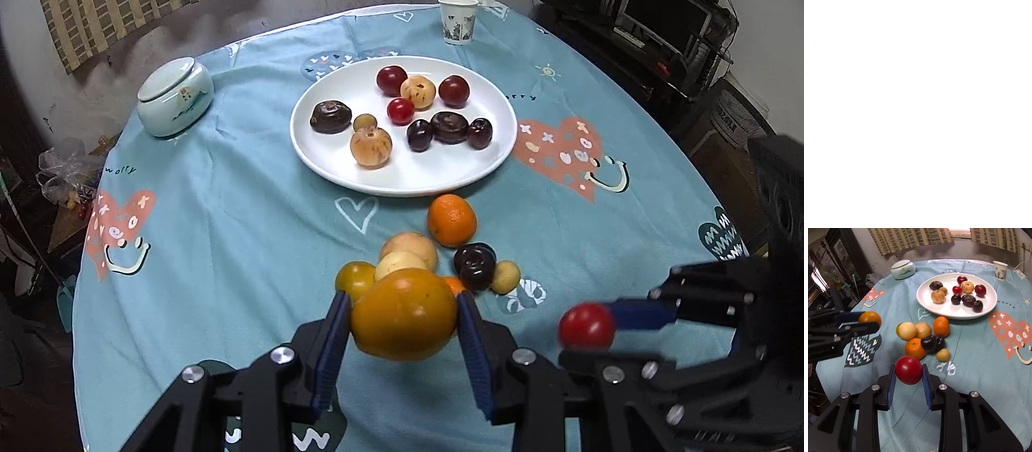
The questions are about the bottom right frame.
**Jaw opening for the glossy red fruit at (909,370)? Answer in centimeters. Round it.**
3 cm.

